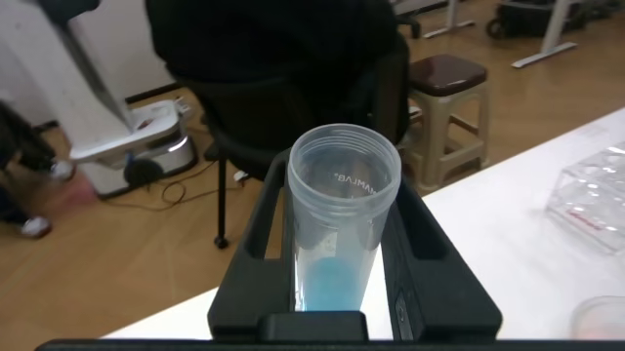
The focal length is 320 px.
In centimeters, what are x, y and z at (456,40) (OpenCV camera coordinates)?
(128.8, -116.2, 270.5)

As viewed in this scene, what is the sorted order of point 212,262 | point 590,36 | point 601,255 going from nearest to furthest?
point 601,255
point 212,262
point 590,36

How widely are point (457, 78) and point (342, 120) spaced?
63.9 cm

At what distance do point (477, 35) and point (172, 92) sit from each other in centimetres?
272.5

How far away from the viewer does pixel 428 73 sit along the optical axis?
1.27 meters

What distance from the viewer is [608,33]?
237.9 centimetres

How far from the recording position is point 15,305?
130.1 centimetres

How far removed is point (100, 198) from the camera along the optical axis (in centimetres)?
176.8

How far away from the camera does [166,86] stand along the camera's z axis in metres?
2.85

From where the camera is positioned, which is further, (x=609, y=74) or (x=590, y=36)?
(x=590, y=36)

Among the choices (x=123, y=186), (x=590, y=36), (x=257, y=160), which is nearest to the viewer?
(x=257, y=160)

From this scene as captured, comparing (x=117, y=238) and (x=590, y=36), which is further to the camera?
(x=590, y=36)

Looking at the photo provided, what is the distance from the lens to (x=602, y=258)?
342 millimetres

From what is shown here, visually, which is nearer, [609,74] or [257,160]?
[257,160]

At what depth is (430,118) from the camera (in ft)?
4.06

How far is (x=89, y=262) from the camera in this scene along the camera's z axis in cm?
141.8

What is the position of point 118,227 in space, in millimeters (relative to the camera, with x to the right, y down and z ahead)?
(-941, 264, 1565)

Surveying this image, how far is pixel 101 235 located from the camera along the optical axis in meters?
1.54

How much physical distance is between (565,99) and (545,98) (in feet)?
0.34

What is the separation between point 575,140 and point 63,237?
200.2 cm

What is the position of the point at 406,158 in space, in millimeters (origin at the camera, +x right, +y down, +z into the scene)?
(450, -74, 1430)

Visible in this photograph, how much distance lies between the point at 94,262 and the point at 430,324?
1.71 meters

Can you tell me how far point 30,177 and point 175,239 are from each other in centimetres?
138.6
